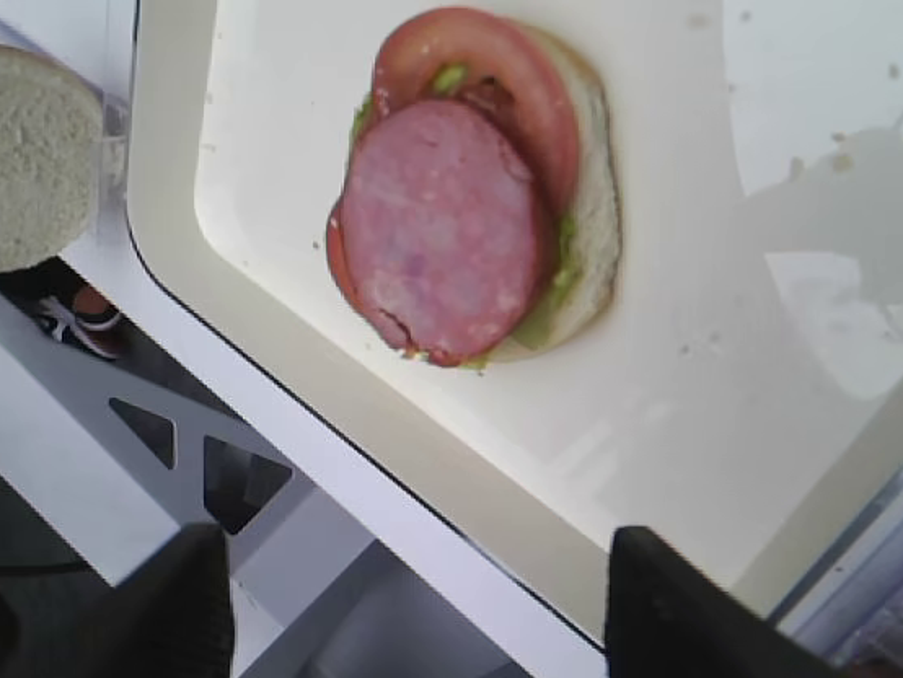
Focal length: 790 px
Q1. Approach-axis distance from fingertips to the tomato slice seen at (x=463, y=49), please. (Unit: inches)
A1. 4.0 inches

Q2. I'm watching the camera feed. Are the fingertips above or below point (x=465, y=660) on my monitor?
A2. above

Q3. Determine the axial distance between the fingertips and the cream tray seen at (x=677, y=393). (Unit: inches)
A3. 3.6 inches

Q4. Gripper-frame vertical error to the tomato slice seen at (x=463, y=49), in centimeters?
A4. up 7.5 centimeters

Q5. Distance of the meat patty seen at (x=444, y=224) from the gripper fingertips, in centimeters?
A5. 9.9 centimeters

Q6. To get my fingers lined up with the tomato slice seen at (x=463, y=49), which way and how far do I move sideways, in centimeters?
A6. right 1.1 centimeters

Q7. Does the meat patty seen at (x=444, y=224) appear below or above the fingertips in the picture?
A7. above

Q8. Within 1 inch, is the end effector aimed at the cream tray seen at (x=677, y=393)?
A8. no

